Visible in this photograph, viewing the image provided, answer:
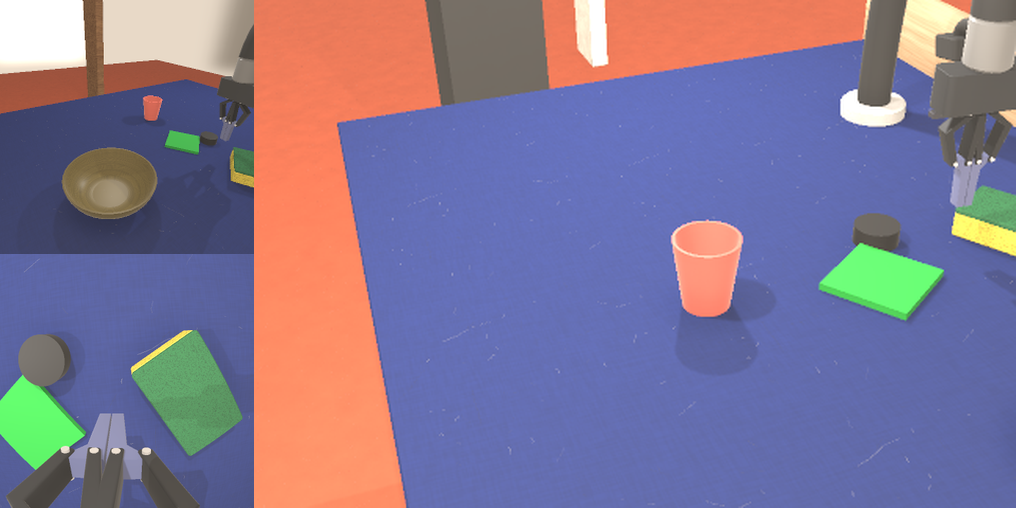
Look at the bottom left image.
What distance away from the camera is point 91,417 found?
0.21 meters

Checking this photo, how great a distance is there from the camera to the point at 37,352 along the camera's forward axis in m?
0.17

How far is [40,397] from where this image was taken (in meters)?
0.20

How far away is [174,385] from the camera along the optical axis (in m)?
0.17

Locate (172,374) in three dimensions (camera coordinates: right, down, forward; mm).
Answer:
(39, -6, 162)

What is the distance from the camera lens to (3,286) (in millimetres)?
172

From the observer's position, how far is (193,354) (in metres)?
0.16

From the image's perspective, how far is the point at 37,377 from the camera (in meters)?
0.18

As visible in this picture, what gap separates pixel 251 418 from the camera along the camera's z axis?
213 mm

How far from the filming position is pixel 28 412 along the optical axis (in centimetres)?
19.9

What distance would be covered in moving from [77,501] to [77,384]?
0.588ft

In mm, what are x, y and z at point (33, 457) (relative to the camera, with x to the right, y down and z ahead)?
(-117, 97, 214)

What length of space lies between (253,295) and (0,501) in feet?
1.62

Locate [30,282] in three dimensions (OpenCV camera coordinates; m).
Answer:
(-0.104, -0.105, 0.172)
